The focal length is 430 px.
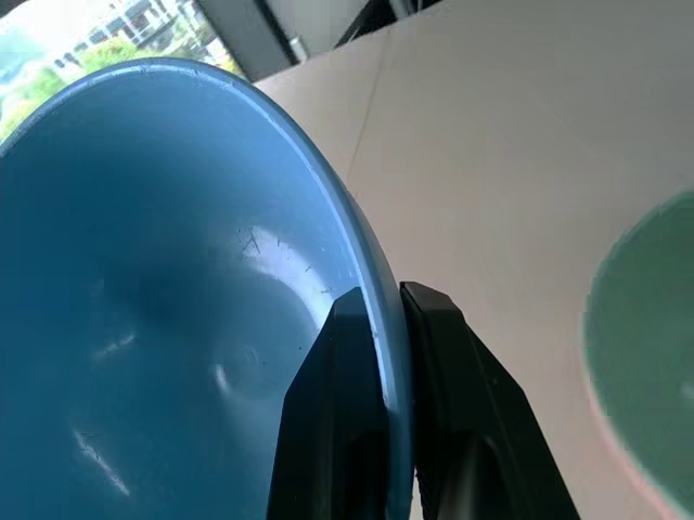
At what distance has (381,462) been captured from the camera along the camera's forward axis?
6.1 cm

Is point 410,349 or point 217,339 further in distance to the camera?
point 217,339

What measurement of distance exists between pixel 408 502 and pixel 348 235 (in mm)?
42

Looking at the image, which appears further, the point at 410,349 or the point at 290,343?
the point at 290,343

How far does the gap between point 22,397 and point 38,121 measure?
95 mm

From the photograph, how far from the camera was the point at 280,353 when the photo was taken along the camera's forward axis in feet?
0.431

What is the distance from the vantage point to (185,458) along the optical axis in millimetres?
139

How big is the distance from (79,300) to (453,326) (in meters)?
0.138

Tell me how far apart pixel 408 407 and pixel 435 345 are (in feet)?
0.036

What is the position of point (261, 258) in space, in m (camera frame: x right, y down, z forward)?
(-0.027, -0.001, 0.134)

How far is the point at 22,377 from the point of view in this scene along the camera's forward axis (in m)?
0.147

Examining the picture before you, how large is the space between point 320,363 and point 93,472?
4.87 inches

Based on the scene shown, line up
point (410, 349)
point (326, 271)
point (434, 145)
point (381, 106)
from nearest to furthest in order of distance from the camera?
point (410, 349) → point (326, 271) → point (434, 145) → point (381, 106)

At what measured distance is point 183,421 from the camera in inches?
5.60

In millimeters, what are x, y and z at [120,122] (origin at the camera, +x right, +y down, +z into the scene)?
(-60, -37, 113)

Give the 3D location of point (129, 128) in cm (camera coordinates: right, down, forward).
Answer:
(-5.9, -3.6, 11.5)

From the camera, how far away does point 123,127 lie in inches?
4.52

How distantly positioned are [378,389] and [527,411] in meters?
0.022

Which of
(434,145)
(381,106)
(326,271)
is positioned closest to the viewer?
(326,271)

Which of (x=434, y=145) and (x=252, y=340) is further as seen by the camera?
(x=434, y=145)

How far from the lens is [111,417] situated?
0.481 ft

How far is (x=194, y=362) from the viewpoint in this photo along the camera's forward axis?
0.146m

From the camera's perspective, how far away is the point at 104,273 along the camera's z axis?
153mm
